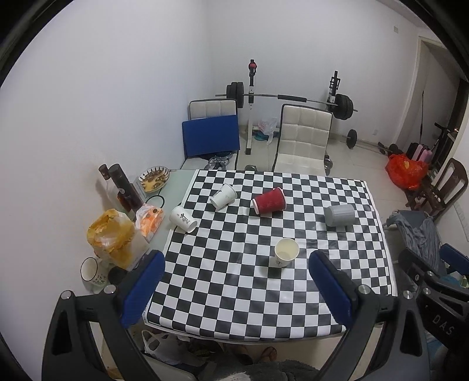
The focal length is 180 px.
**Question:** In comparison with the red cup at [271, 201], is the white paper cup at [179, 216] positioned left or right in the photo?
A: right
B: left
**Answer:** B

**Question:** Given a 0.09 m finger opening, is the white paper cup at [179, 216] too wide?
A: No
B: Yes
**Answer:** A

